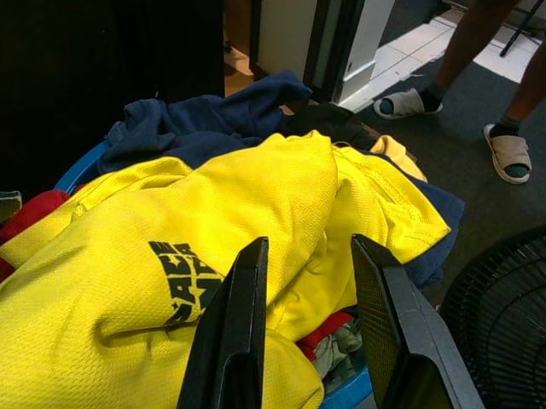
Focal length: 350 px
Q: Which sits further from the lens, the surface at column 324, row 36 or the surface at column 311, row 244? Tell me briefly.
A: The surface at column 324, row 36.
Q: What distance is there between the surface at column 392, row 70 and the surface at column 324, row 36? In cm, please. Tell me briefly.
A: Around 44.9 centimetres, point to point.
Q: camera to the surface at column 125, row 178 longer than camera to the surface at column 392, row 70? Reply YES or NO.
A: NO.
